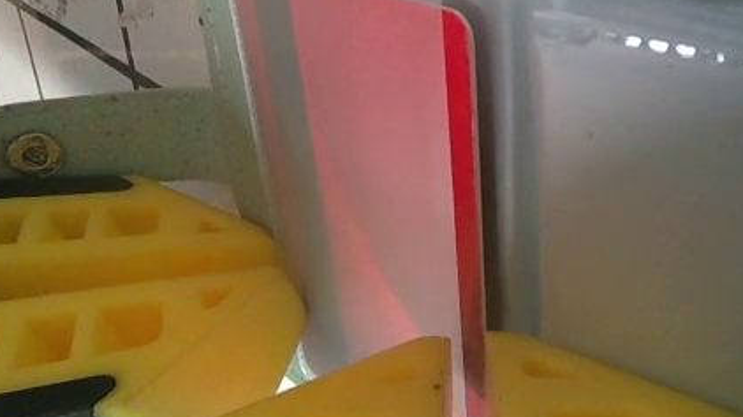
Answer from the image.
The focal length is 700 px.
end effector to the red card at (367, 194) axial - 2.2 cm
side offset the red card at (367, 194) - left: 1.5 cm
